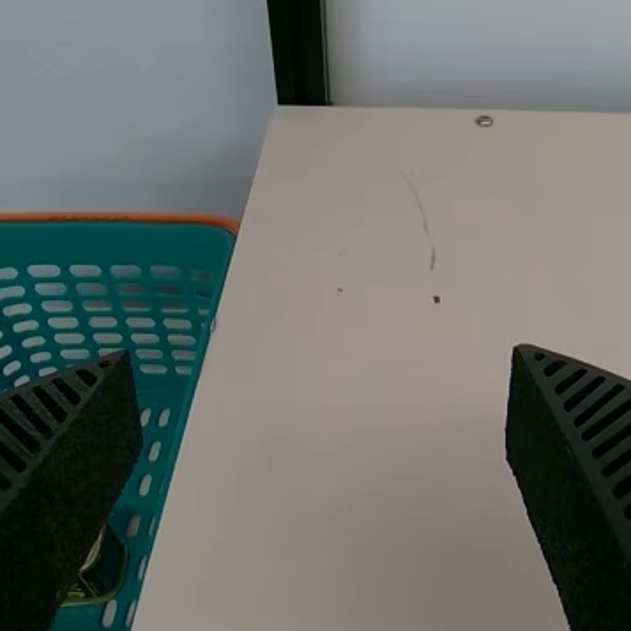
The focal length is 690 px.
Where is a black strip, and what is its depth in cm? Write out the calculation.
Location: (297, 20)
Edge pixels: (270, 26), (323, 23)
Size in the image = sqrt((323 - 270)^2 + (26 - 23)^2) = 53 px
True size: about 3.9 cm
Depth = focal length * true size / size in the image = 690 * 3.9 / 53 = 50.8 cm
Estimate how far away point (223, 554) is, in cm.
30.3
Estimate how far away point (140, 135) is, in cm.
61.6
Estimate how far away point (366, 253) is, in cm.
43.5
